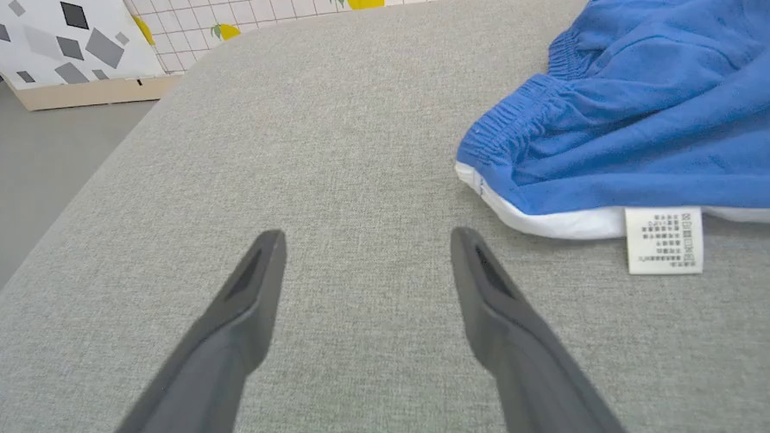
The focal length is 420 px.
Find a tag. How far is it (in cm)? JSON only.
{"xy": [665, 239], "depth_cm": 17.0}
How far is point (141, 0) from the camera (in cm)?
99.4
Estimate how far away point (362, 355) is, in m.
0.174
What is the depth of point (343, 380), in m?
0.169
